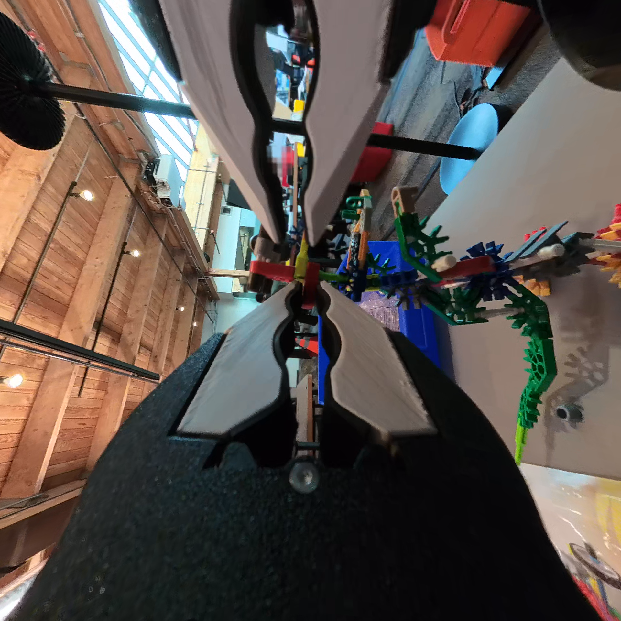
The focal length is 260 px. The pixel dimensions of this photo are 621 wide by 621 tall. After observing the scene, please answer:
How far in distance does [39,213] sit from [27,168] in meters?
0.52

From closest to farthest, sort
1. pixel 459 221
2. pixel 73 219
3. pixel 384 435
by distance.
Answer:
1. pixel 384 435
2. pixel 459 221
3. pixel 73 219

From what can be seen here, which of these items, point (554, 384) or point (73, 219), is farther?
point (73, 219)

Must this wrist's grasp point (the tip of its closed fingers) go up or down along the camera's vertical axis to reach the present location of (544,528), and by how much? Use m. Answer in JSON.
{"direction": "down", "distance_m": 0.055}

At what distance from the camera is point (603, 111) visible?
167 mm

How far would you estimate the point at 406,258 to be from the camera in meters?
0.13

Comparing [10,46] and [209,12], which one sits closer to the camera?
[209,12]

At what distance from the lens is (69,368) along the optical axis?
2.99 metres

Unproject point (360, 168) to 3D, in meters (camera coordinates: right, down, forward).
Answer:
(0.443, -1.263, 2.325)

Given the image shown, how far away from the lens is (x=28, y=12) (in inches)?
102.32

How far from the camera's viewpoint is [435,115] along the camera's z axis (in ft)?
5.23

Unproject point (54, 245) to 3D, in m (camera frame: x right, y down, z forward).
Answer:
(-2.942, -0.754, 2.998)

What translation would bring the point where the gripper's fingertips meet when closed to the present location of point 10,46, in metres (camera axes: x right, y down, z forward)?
(-1.044, -0.904, 0.755)

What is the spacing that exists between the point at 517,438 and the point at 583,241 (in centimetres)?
14.2

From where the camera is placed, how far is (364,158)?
220.4 cm

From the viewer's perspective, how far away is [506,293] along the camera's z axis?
14.8cm

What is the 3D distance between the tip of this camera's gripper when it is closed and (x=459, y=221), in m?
0.24

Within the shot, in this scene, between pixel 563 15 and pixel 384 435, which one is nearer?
pixel 384 435

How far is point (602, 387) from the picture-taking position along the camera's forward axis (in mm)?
160

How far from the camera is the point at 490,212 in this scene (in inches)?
9.91

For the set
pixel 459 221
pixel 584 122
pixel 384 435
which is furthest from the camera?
pixel 459 221

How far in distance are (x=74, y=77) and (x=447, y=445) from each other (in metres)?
4.85

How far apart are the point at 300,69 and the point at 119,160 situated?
126.15 inches

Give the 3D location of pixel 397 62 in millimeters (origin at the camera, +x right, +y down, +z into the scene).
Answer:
(23, -67, 71)

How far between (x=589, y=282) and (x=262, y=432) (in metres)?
0.22

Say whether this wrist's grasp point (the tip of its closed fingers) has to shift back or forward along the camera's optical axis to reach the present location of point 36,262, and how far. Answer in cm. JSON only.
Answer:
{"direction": "forward", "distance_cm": 263.6}

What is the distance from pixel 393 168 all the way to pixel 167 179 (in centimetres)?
334.1
